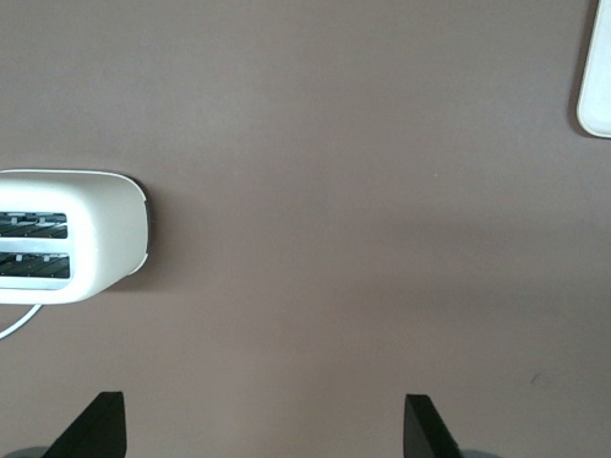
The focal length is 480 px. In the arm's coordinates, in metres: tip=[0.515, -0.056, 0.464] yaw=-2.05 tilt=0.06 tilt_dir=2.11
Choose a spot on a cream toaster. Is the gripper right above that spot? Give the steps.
Cream toaster: pixel (21, 240)
Spot straight below the gripper: (298, 239)
Offset right in the image ~ -0.285 m
Offset up in the image ~ 0.023 m
Image right, in the arm's axes = (cos(yaw), sin(yaw)) = (cos(-2.05), sin(-2.05)) = (-0.461, -0.887)
Image up, in the arm's axes = (-sin(yaw), cos(yaw)) = (0.887, -0.461)
Move = offset right * image right + offset up * image up = -0.285 * (-0.461, -0.887) + 0.023 * (0.887, -0.461) = (0.152, 0.242) m
Target = tip + move = (0.515, -0.056) + (0.152, 0.242) = (0.667, 0.186) m
Length of the move = sqrt(0.152**2 + 0.242**2) = 0.286 m
Lined up (within 0.02 m)? 0.286 >= 0.02, so no
